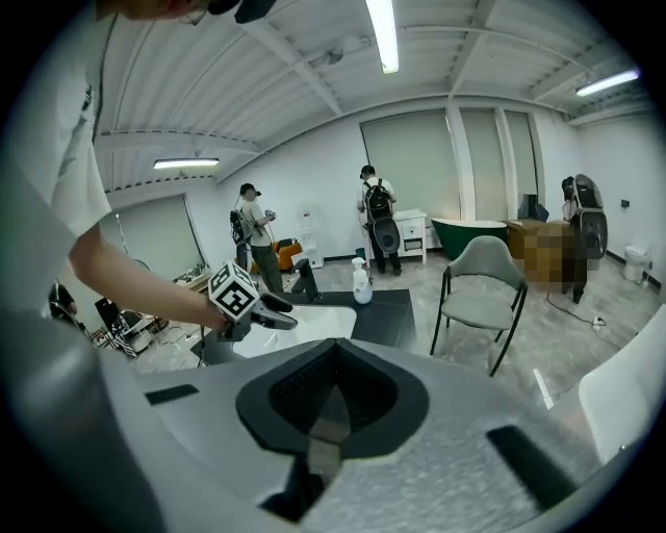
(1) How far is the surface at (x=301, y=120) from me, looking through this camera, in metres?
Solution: Looking through the camera, the surface at (x=301, y=120) is about 2.39 m away.
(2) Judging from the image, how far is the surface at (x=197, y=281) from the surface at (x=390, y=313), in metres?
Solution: The surface at (x=197, y=281) and the surface at (x=390, y=313) sit about 4.00 m from each other.
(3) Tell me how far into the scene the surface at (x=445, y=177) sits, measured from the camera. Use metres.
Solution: In this image, the depth of the surface at (x=445, y=177) is roughly 2.25 m.
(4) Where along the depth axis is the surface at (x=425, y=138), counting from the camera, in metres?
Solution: From the viewpoint of this photo, the surface at (x=425, y=138) is 2.11 m away.
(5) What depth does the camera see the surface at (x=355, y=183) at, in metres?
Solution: Along the camera's viewing axis, the surface at (x=355, y=183) is 2.78 m out.
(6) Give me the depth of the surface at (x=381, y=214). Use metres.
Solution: The distance from the camera to the surface at (x=381, y=214) comes out to 1.93 m.
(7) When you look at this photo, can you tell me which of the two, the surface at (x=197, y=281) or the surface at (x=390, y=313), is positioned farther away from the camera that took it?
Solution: Seen from the camera, of the surface at (x=197, y=281) and the surface at (x=390, y=313) the further one is the surface at (x=197, y=281).
